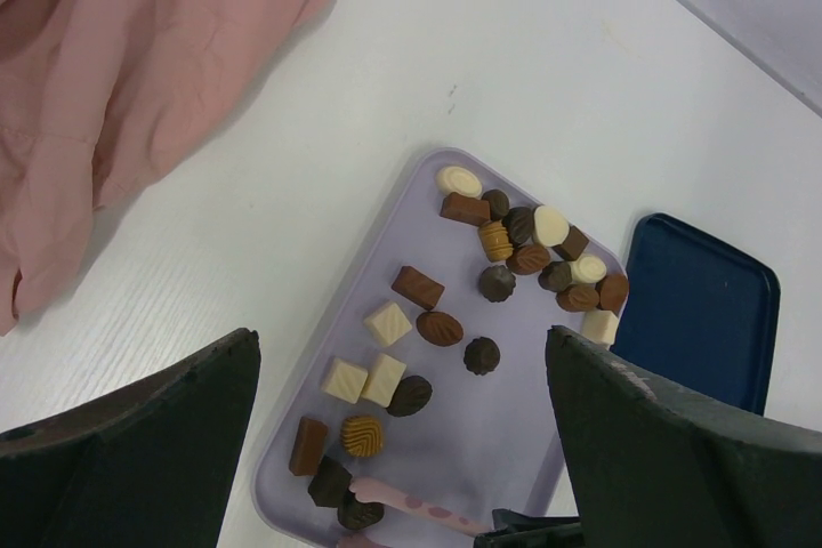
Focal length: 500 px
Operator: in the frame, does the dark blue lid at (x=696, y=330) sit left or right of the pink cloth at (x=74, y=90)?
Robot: right
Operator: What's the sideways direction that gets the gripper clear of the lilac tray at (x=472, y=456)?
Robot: left
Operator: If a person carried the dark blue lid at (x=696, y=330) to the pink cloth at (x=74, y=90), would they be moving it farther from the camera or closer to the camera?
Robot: closer
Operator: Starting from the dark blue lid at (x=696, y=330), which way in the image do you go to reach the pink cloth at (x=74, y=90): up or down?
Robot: up
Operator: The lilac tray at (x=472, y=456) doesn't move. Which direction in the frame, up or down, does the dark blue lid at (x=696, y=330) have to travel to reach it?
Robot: down
